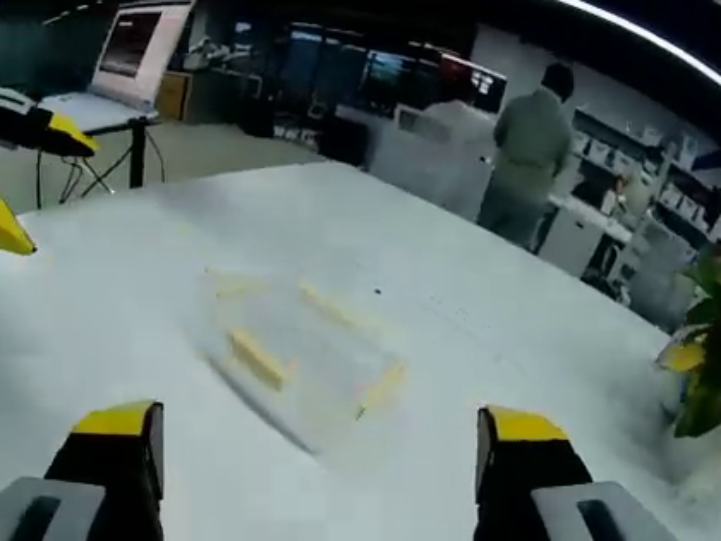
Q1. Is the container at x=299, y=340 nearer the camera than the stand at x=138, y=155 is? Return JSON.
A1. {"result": true}

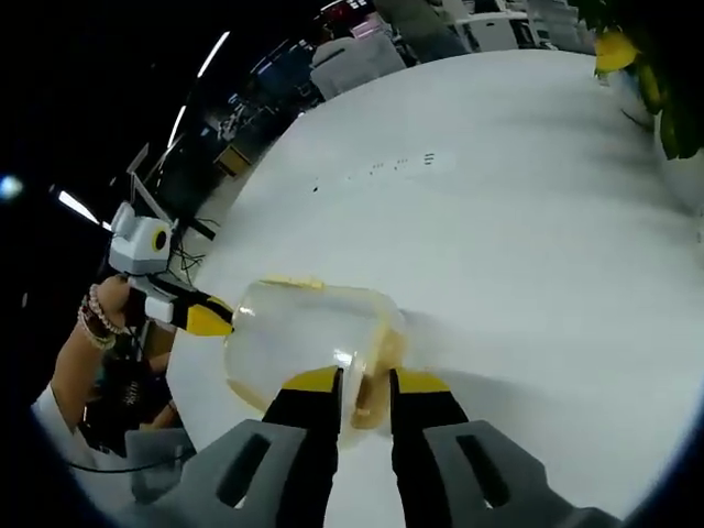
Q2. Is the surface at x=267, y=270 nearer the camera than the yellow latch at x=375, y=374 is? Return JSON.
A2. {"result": false}

